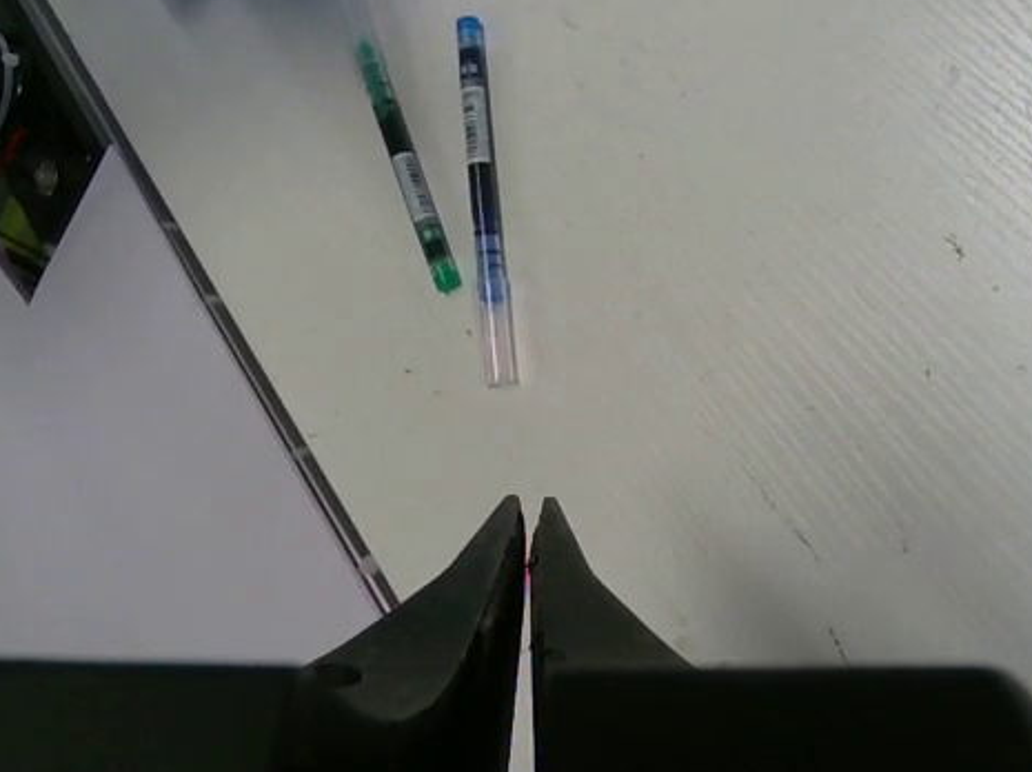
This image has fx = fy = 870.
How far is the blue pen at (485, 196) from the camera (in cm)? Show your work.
Actual span ≈ 14.2 cm
Edge pixels: (471, 16), (501, 385)
Span in the image = √((501 − 471)² + (385 − 16)²) = 370 px
Distance from the camera = focal length × actual span ÷ span in the image = 870 × 14.2 ÷ 370 = 33.4 cm
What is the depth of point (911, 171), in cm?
25.5
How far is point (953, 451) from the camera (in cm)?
25.0
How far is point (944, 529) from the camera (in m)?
0.252
